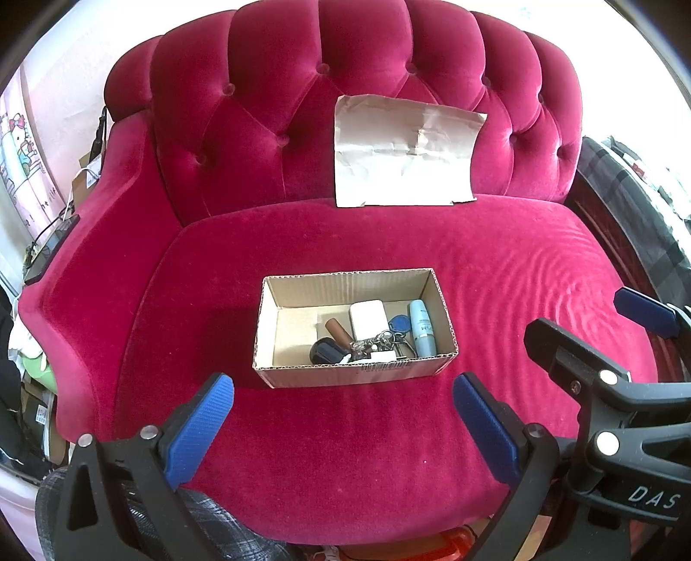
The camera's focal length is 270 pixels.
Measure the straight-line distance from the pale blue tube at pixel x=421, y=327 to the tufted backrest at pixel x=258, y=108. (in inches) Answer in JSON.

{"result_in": 18.9}

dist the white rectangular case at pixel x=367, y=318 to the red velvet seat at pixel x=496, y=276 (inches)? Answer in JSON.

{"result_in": 9.5}

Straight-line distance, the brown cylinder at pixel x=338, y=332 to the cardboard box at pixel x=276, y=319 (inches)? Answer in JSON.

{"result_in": 3.5}

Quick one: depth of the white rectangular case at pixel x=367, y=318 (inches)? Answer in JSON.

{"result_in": 12.7}

